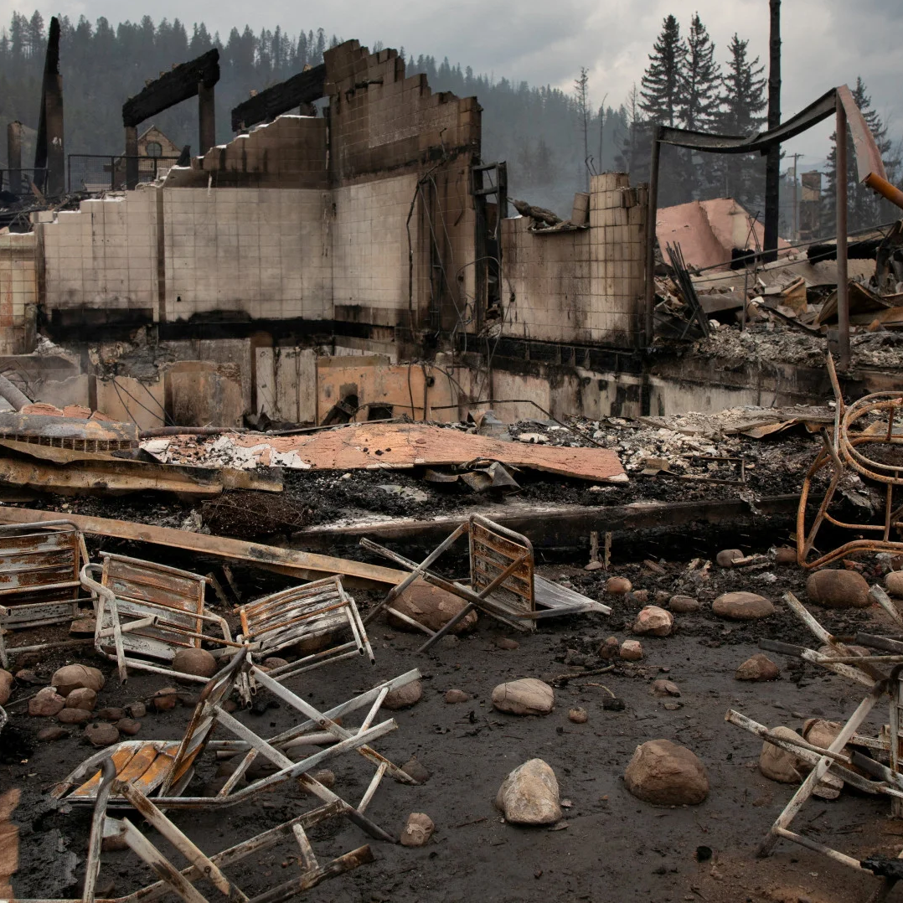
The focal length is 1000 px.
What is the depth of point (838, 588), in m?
5.258
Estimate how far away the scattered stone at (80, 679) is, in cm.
426.2
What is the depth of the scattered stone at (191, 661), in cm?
444.9
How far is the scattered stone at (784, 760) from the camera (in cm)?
348.0
